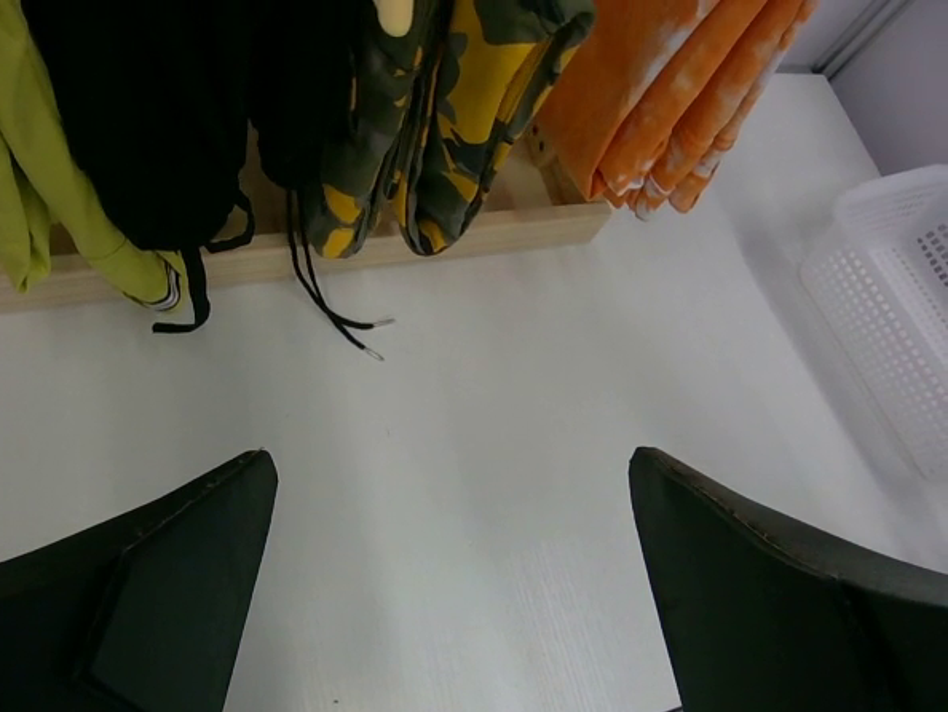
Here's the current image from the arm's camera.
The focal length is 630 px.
forward distance from the gripper tips along the gripper's pointing direction to the camouflage garment seen at (446, 94): 0.270 meters
